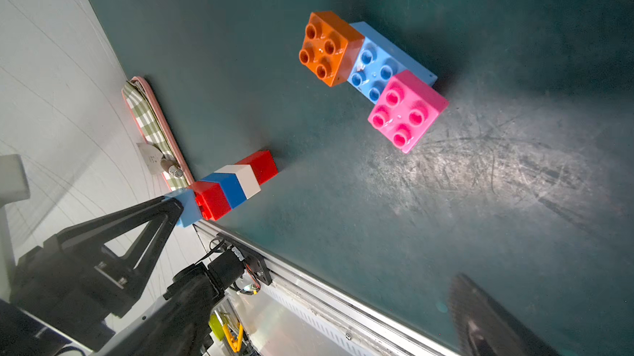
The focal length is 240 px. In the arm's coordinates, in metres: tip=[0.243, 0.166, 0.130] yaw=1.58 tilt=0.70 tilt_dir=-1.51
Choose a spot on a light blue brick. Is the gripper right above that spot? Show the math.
Light blue brick: at (382, 61)
Going straight down, the gripper lands at: (433, 162)
Error right in the picture ≈ -0.038 m
Error up in the picture ≈ 0.065 m
Picture right, in the arm's axes = (cos(yaw), sin(yaw)) = (cos(1.58), sin(1.58)) = (-0.009, 1.000)
Picture up, in the arm's axes = (-sin(yaw), cos(yaw)) = (-1.000, -0.009)
Move = error right × picture right + error up × picture up = -0.038 × (-0.009, 1.000) + 0.065 × (-1.000, -0.009) = (-0.065, -0.039) m
Goal = tip + move = (0.243, 0.166) + (-0.065, -0.039) = (0.178, 0.127) m
Length of the move = √((-0.065)² + (-0.039)²) = 0.076 m
Lined up (within 0.02 m)? 0.076 ≥ 0.02, so no
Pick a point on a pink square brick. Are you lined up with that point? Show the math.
Pink square brick: at (409, 105)
Going straight down, the gripper lands at: (433, 162)
Error right in the picture ≈ -0.011 m
Error up in the picture ≈ 0.049 m
Picture right, in the arm's axes = (cos(yaw), sin(yaw)) = (cos(1.58), sin(1.58)) = (-0.009, 1.000)
Picture up, in the arm's axes = (-sin(yaw), cos(yaw)) = (-1.000, -0.009)
Move = error right × picture right + error up × picture up = -0.011 × (-0.009, 1.000) + 0.049 × (-1.000, -0.009) = (-0.049, -0.011) m
Goal = tip + move = (0.243, 0.166) + (-0.049, -0.011) = (0.194, 0.155) m
Length of the move = √((-0.049)² + (-0.011)²) = 0.050 m
Lined up (within 0.02 m)? 0.050 ≥ 0.02, so no
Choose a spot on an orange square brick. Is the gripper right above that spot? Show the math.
Orange square brick: at (332, 46)
Going straight down, the gripper lands at: (433, 162)
Error right in the picture ≈ -0.064 m
Error up in the picture ≈ 0.074 m
Picture right, in the arm's axes = (cos(yaw), sin(yaw)) = (cos(1.58), sin(1.58)) = (-0.009, 1.000)
Picture up, in the arm's axes = (-sin(yaw), cos(yaw)) = (-1.000, -0.009)
Move = error right × picture right + error up × picture up = -0.064 × (-0.009, 1.000) + 0.074 × (-1.000, -0.009) = (-0.073, -0.065) m
Goal = tip + move = (0.243, 0.166) + (-0.073, -0.065) = (0.170, 0.101) m
Length of the move = √((-0.073)² + (-0.065)²) = 0.098 m
Lined up (within 0.02 m)? 0.098 ≥ 0.02, so no
